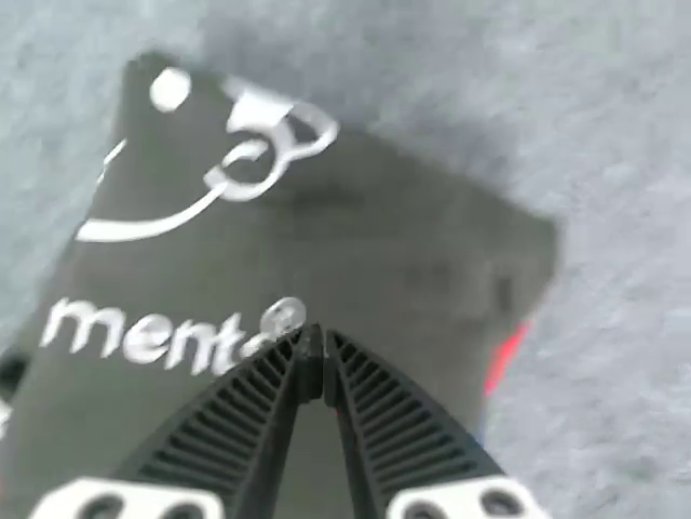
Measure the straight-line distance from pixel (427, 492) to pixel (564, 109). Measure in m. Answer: 0.215 m
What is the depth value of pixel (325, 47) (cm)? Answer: 23.1 cm
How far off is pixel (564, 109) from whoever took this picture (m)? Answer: 0.237 m
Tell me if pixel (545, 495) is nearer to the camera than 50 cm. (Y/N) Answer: Y
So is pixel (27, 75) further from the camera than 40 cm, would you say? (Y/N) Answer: N
